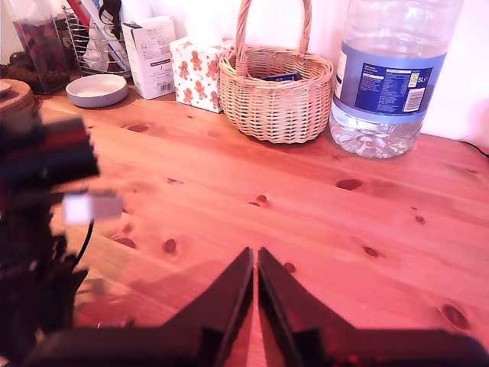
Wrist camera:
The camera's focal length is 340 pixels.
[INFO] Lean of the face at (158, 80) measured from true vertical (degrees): 3 degrees
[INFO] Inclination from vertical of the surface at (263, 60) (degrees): 3 degrees
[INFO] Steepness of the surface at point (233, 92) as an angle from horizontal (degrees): 88 degrees
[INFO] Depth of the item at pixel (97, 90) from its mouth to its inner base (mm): 19 mm
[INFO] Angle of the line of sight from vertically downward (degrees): 52 degrees
